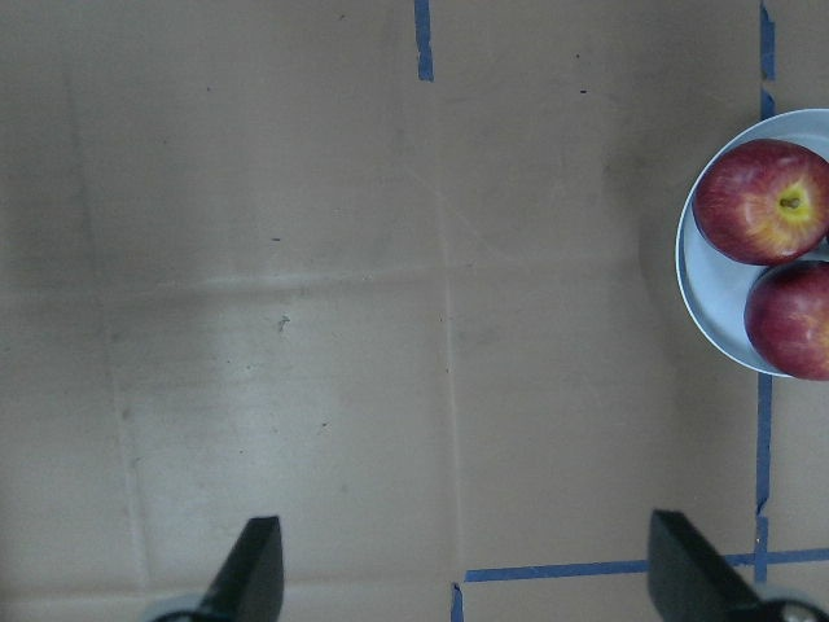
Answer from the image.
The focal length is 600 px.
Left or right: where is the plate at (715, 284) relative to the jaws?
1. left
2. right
2
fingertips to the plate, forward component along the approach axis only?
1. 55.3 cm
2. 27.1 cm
2
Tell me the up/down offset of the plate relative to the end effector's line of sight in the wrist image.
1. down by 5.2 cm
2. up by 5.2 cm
2
